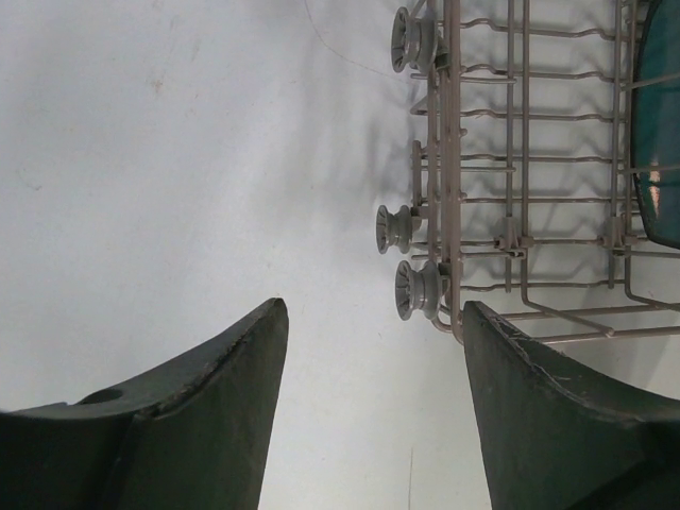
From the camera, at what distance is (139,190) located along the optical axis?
0.289 metres

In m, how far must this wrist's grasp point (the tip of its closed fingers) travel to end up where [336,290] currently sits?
0.158

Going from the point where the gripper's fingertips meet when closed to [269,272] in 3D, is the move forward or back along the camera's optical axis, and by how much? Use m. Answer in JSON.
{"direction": "forward", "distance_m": 0.151}

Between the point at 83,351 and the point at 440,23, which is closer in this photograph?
the point at 440,23

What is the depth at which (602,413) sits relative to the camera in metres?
0.057

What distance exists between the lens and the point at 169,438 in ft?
0.231

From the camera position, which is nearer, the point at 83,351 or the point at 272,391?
the point at 272,391

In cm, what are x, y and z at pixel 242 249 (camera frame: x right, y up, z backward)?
(-6.1, 0.4, -29.7)

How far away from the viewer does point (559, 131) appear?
1.027ft

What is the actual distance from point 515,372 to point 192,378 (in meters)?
0.063

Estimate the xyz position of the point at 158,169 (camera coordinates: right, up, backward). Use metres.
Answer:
(-0.110, 0.052, -0.288)

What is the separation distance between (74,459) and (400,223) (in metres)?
0.224

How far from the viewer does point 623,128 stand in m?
0.316

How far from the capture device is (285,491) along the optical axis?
0.314 m

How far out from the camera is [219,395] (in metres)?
0.091

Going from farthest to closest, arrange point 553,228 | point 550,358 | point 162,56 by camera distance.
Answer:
point 553,228, point 162,56, point 550,358

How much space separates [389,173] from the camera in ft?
0.993

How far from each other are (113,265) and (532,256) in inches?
10.96

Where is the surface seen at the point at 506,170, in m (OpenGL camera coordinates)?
(0.114, 0.058, -0.305)

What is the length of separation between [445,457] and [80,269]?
0.274 metres

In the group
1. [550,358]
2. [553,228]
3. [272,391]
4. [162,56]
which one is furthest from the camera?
[553,228]

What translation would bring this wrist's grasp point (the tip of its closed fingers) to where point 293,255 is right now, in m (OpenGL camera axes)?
(-0.040, 0.018, -0.152)

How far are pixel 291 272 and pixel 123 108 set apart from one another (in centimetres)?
14.0

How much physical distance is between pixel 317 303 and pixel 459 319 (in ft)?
0.377

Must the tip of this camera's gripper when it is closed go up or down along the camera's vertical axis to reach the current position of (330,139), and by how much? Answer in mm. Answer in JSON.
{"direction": "up", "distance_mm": 93}

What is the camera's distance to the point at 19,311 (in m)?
0.287
